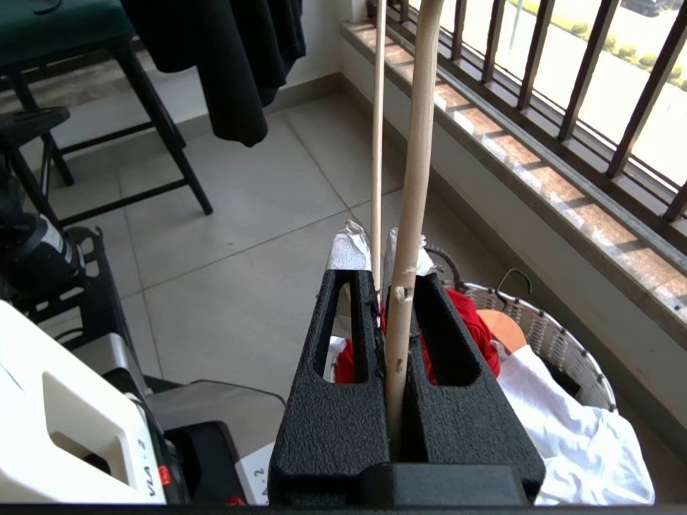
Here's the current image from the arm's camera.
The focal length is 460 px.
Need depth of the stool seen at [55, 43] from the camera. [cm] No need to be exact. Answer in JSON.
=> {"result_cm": 92}
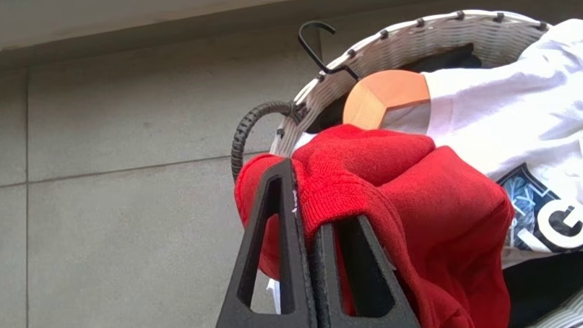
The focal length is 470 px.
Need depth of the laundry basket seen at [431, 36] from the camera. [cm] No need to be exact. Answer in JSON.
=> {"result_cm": 54}
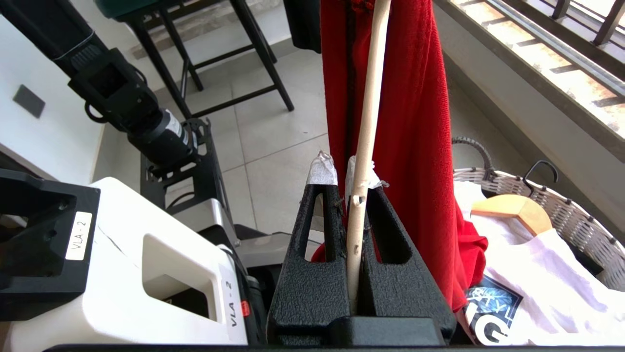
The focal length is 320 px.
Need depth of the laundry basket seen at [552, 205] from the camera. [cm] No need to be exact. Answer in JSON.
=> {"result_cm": 54}
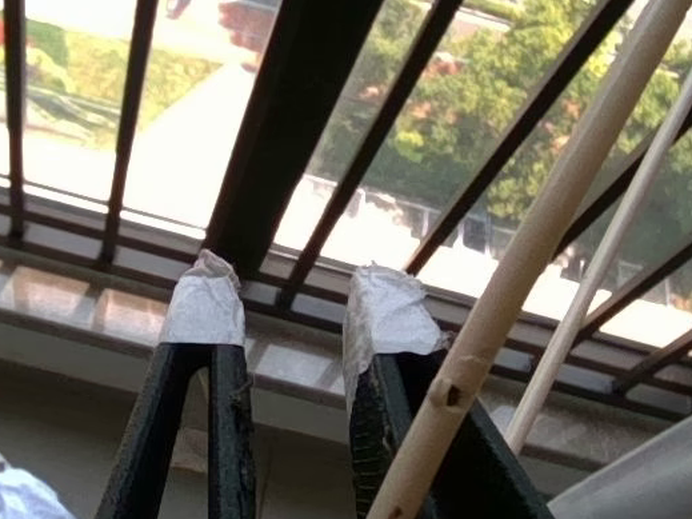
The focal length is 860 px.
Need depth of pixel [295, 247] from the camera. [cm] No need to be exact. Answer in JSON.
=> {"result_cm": 121}
